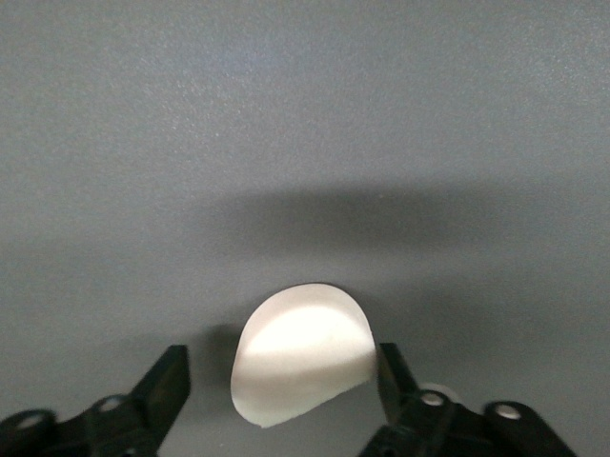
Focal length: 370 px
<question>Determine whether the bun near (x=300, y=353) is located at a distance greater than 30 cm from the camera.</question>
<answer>no</answer>
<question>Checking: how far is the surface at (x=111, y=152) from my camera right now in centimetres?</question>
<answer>about 15.0 cm</answer>
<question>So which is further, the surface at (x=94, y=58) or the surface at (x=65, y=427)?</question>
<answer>the surface at (x=94, y=58)</answer>
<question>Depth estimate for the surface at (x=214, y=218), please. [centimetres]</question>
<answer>about 15.6 cm</answer>
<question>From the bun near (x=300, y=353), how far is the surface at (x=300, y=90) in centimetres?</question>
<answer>about 10.3 cm</answer>
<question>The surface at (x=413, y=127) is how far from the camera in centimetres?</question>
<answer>about 15.0 cm</answer>
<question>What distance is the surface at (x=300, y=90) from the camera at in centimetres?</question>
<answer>about 14.7 cm</answer>
